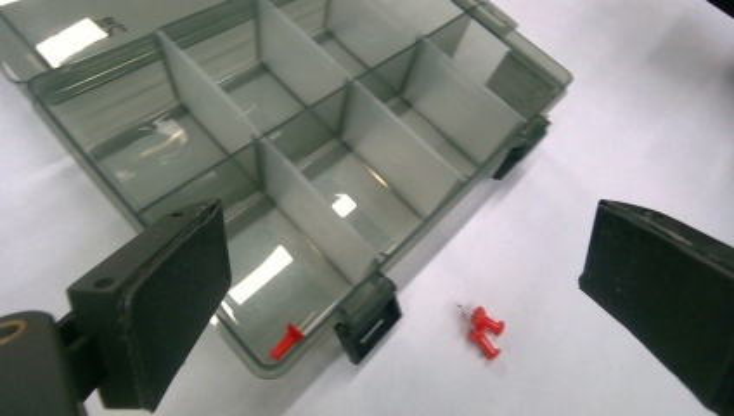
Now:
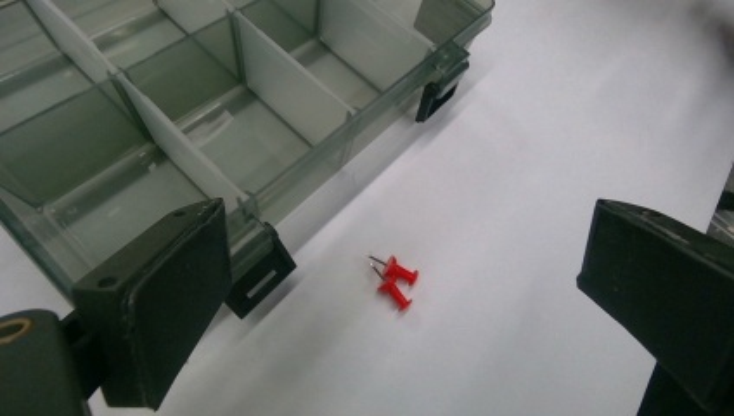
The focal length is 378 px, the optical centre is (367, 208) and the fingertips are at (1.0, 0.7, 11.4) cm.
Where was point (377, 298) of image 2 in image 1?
[467, 347]
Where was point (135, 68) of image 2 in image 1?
[273, 132]
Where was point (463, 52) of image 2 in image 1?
[544, 122]
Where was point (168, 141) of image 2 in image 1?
[293, 196]
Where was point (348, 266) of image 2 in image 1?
[441, 314]
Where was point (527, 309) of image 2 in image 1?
[599, 361]
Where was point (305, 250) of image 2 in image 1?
[402, 298]
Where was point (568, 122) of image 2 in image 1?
[624, 181]
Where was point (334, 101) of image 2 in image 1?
[445, 168]
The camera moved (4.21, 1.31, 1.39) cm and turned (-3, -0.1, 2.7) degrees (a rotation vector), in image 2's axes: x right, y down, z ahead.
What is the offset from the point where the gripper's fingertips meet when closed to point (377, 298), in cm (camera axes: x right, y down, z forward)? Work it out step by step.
In image 1: (467, 347)
Lens distortion: small
Corrected for the turn = (467, 347) rotated by (3, 0.1, -2.7) degrees = (472, 320)
Shift in x = 472 - 377 = 95 px
Pixels from centre = 472 - 367 = 105 px
Depth = (focal length * move right - pixels from centre * move ahead) / shift = (378 * 4.21 - 105 * 1.39) / 95 = (1591.38 - 145.95) / 95 = 1445.43 / 95 = 15.2 cm
Right of the camera = (x - centre x) * depth / focal length = (377 - 367) * 15.2 / 378 = 0.4 cm
Down from the camera = (y - centre y) * depth / focal length = (298 - 208) * 15.2 / 378 = 3.6 cm
From the fingertips = (right, down, depth) - fingertips = (0.4, 3.6, 15.2) - (1.0, 0.7, 11.4) = (-0.6, 2.9, 3.8) cm
Is that point where the fingertips would close? no
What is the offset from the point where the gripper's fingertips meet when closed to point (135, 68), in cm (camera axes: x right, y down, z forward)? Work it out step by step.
In image 1: (273, 132)
Lens distortion: small
Corrected for the turn = (273, 132) rotated by (3, 0.1, -2.7) degrees = (269, 116)
Shift in x = 269 - 135 = 134 px
Pixels from centre = 269 - 367 = -98 px
Depth = (focal length * move right - pixels from centre * move ahead) / shift = (378 * 4.21 - (-98) * 1.39) / 134 = (1591.38 - (-136.22)) / 134 = 1727.6 / 134 = 12.9 cm
Right of the camera = (x - centre x) * depth / focal length = (135 - 367) * 12.9 / 378 = -7.9 cm
Down from the camera = (y - centre y) * depth / focal length = (68 - 208) * 12.9 / 378 = -4.8 cm
From the fingertips = (right, down, depth) - fingertips = (-7.9, -4.8, 12.9) - (1.0, 0.7, 11.4) = (-8.9, -5.5, 1.5) cm
Is that point where the fingertips would close? no
